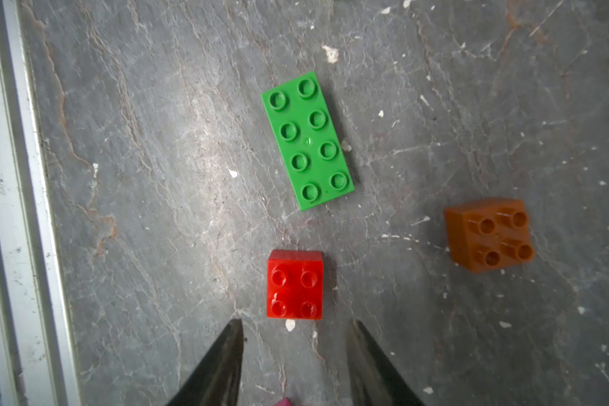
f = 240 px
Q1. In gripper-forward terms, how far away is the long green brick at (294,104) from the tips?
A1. 2.8 in

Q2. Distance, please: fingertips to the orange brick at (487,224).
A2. 4.3 in

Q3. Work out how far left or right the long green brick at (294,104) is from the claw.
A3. 0.1 in to the left

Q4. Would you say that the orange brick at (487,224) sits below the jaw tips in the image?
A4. no

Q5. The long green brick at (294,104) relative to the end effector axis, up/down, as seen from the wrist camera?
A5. 2.8 in up

